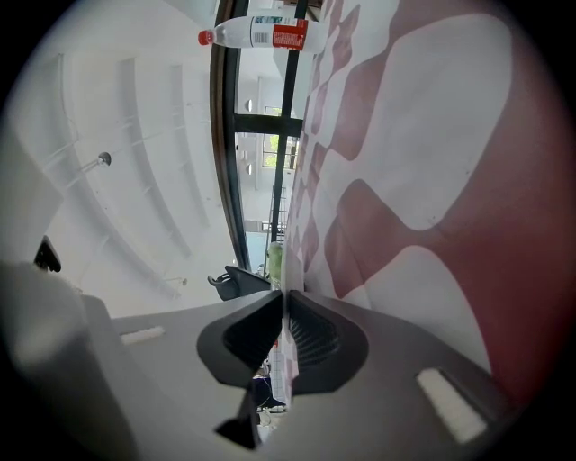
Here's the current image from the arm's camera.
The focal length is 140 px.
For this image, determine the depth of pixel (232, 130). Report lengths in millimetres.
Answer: roughly 393 mm
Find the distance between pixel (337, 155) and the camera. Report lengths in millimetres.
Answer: roughly 125 mm
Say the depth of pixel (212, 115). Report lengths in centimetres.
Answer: roughly 34 cm
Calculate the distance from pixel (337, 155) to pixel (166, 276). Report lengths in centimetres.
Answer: roughly 487 cm
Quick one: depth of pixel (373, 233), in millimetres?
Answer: roughly 74 mm
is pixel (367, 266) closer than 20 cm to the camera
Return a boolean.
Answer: true
